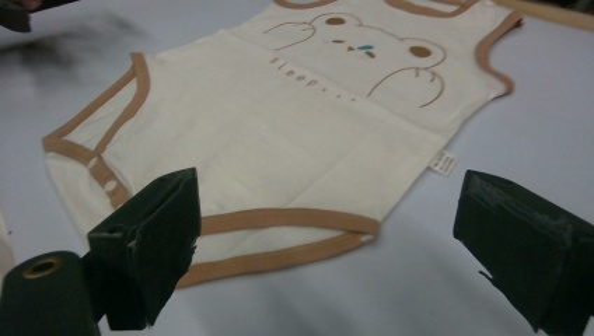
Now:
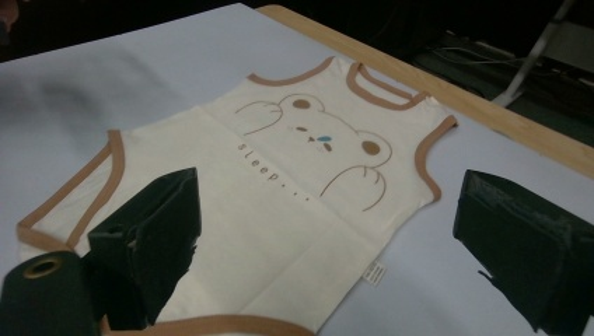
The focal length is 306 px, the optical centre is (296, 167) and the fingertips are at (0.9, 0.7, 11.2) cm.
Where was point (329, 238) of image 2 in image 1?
[384, 133]
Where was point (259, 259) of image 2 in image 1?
[304, 156]
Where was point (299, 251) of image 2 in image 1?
[349, 146]
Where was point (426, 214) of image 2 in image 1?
[498, 106]
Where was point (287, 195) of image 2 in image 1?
[330, 97]
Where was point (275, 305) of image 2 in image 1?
[328, 198]
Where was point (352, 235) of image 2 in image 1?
[411, 129]
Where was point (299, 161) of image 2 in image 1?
[339, 68]
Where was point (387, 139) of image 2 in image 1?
[438, 42]
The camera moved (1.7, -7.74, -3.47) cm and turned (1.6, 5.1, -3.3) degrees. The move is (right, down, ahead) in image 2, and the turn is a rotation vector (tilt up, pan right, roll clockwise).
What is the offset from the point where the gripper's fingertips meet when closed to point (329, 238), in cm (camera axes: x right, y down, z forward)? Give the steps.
Match in image 1: (384, 133)
Lens distortion: small
With the camera's turn undone = (384, 133) rotated by (-1.6, -5.1, 3.3) degrees = (357, 146)
Parallax in y = 146 − 238 = -92 px
Pixels from centre = 146 − 167 = -21 px
Depth = (focal length × move down − pixels from centre × move ahead) ÷ parallax = (306 × (-7.74) − (-21) × (-3.47)) ÷ (-92) = (-2368.44 − 72.87) ÷ (-92) = -2441.31 ÷ (-92) = 26.5 cm
Right of the camera = (x − centre x) × depth ÷ focal length = (329 − 296) × 26.5 ÷ 306 = 2.9 cm
Down from the camera = (y − centre y) × depth ÷ focal length = (238 − 167) × 26.5 ÷ 306 = 6.1 cm
Offset = (right, down, depth) − fingertips = (2.9, 6.1, 26.5) − (0.9, 0.7, 11.2) = (2.0, 5.4, 15.3) cm
Between the fingers? no
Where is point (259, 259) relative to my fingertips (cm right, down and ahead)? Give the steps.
Match in image 1: (304, 156)
Lens distortion: small
With the camera's turn undone = (304, 156) rotated by (-1.6, -5.1, 3.3) degrees = (277, 164)
Parallax in y = 164 − 259 = -95 px
Pixels from centre = 164 − 167 = -3 px
Depth = (focal length × move down − pixels from centre × move ahead) ÷ parallax = (306 × (-7.74) − (-3) × (-3.47)) ÷ (-95) = (-2368.44 − 10.41) ÷ (-95) = -2378.85 ÷ (-95) = 25.0 cm
Right of the camera = (x − centre x) × depth ÷ focal length = (259 − 296) × 25.0 ÷ 306 = -3.0 cm
Down from the camera = (y − centre y) × depth ÷ focal length = (259 − 167) × 25.0 ÷ 306 = 7.5 cm
Offset = (right, down, depth) − fingertips = (-3.0, 7.5, 25.0) − (0.9, 0.7, 11.2) = (-3.9, 6.8, 13.8) cm
Between the fingers? no
